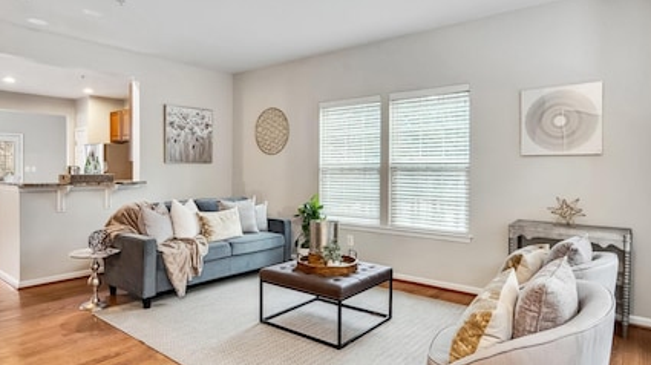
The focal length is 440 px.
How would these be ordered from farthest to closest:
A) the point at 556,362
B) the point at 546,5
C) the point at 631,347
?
the point at 546,5 > the point at 631,347 > the point at 556,362

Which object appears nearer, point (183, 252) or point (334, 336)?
point (334, 336)

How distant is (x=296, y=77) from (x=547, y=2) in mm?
2905

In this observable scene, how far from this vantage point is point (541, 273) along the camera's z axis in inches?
78.6

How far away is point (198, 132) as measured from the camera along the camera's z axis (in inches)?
230

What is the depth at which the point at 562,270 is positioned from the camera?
1989mm

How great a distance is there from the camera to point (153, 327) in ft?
10.8

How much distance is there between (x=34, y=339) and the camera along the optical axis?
118 inches

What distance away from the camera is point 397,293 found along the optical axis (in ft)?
14.3

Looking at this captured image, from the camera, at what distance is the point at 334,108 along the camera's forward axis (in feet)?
17.3

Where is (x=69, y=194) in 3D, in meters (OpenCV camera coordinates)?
(-2.82, 0.13, 4.60)

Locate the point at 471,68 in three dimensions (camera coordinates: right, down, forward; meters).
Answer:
(1.38, -1.10, 4.28)

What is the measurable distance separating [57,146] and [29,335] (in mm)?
7188

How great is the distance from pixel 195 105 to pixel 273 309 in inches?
128

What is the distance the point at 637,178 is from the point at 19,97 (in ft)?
29.0

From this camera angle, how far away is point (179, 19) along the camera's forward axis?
3983 mm

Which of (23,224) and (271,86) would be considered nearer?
(23,224)

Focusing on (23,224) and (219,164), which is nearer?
(23,224)

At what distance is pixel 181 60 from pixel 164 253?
9.14 feet

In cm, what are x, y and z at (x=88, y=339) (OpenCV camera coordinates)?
(-172, 113, 304)

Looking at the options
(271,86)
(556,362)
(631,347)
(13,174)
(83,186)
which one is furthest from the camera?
(13,174)

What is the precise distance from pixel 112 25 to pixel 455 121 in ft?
11.5

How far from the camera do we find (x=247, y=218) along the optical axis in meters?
5.04
